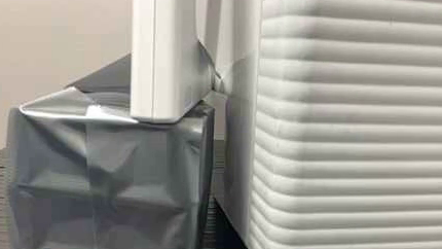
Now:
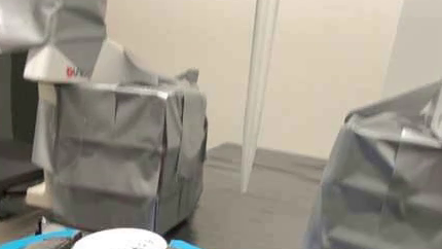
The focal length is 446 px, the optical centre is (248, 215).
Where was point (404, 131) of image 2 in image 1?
[90, 108]
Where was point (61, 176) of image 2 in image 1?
out of view
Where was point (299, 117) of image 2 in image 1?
hidden
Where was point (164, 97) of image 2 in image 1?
out of view
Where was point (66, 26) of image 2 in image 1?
out of view
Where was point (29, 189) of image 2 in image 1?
out of view
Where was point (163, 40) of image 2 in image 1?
out of view
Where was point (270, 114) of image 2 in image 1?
hidden
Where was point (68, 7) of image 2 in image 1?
out of view
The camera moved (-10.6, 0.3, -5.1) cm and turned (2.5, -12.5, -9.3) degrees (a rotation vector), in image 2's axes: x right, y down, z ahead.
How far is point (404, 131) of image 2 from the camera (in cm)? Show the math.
In image 1: (90, 108)
Lens distortion: small
With the camera's turn undone = (90, 108) rotated by (-2.5, 12.5, 9.3) degrees = (210, 118)
Disparity in x = 210 − 404 = -194 px
Pixels from centre = 210 − 248 = -38 px
Depth = (focal length × move right − pixels from centre × move ahead) / disparity = (446 × (-10.6) − (-38) × (-5.1)) / (-194) = (-4727.6 − 193.8) / (-194) = -4921.4 / (-194) = 25.4 cm
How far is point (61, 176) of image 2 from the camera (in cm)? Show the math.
In image 1: out of view, so can't triangulate
Depth by eye ≈ 34.8 cm
